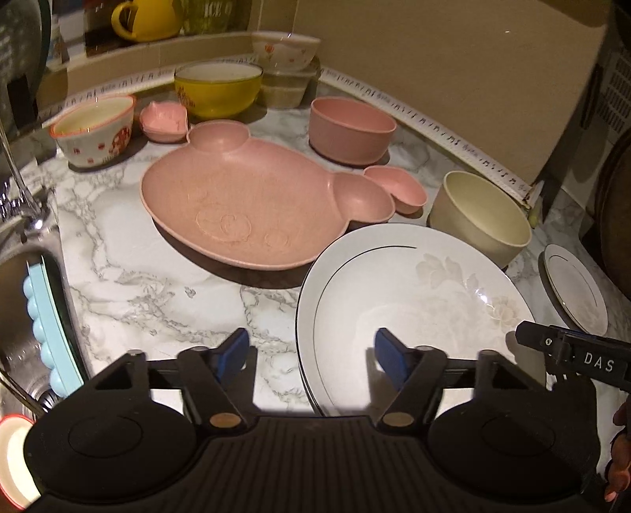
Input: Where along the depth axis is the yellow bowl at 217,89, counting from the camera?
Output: 30.9 cm
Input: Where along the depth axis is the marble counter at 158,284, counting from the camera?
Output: 20.1 cm
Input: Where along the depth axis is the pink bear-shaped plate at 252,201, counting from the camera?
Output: 27.5 cm
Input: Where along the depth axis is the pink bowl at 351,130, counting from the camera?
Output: 30.2 cm
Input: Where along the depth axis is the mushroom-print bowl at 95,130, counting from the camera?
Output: 22.9 cm
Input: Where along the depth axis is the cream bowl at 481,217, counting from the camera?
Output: 31.0 cm
